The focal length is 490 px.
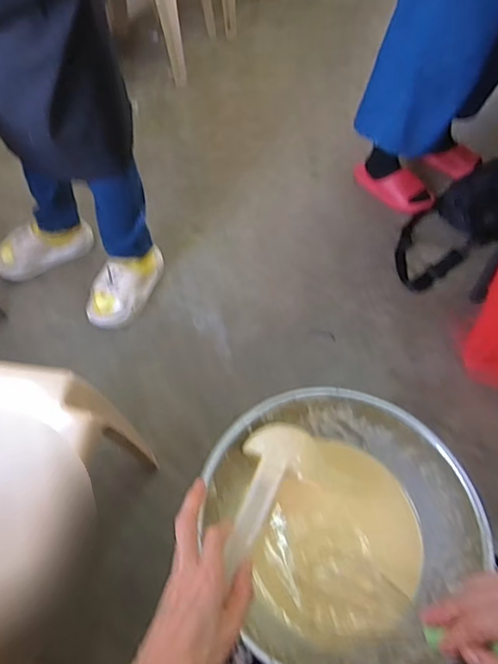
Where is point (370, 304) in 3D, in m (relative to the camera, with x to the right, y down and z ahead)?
(0.320, -0.082, 1.323)

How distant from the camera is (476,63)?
1.152 meters

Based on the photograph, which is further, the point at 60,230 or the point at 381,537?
the point at 60,230

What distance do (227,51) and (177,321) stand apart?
5.428ft

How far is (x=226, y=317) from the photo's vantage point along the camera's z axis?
1.315 m

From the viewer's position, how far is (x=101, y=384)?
4.098 feet

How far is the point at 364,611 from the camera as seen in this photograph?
0.498 metres

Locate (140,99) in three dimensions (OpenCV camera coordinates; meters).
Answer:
(-0.458, -0.978, 1.914)

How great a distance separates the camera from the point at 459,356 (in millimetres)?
1218

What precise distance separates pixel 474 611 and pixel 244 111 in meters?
1.828

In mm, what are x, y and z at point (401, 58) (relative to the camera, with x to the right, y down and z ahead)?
(378, -685, 1168)

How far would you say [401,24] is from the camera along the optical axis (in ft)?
3.663

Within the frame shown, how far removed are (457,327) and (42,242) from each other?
1.129 m

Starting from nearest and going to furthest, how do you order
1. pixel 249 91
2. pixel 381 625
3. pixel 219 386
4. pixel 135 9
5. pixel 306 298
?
pixel 381 625, pixel 219 386, pixel 306 298, pixel 249 91, pixel 135 9

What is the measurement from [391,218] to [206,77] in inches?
44.49

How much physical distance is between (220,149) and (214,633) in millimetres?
1609

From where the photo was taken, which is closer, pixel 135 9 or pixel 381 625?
pixel 381 625

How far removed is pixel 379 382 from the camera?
1.219 metres

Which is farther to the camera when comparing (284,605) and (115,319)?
(115,319)

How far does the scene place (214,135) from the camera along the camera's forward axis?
1.764 metres

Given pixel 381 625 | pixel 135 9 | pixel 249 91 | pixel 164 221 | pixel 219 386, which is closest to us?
pixel 381 625

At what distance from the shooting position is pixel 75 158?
3.094ft

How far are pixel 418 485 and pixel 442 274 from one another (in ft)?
3.097
